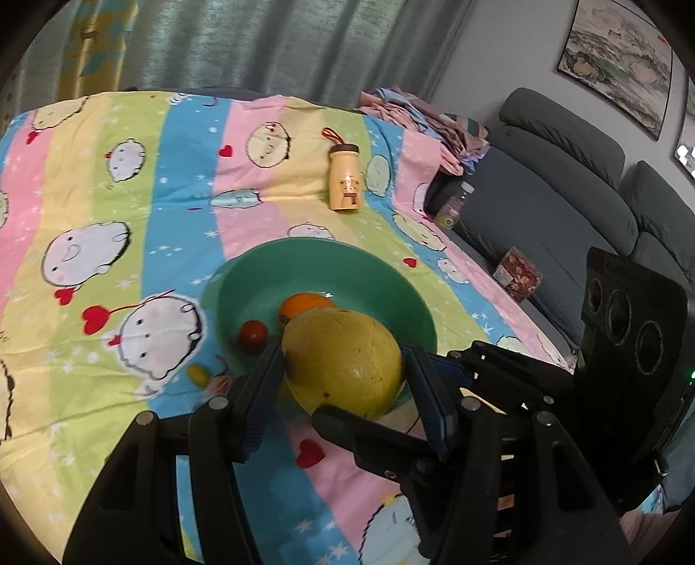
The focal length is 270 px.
what is the distance from camera to the point at (x=554, y=353) minus the distance to the point at (x=227, y=406)
(A) 39.9 centimeters
(B) 116.9 centimeters
(C) 23.3 centimeters
(D) 68.3 centimeters
=> (A)
quick check: the point at (x=289, y=135) or the point at (x=455, y=102) closer to cam?
(A) the point at (x=455, y=102)
(B) the point at (x=289, y=135)
=> (B)
camera to the point at (x=254, y=192) longer than camera to the point at (x=127, y=208)?
(A) Yes
(B) No
=> (A)
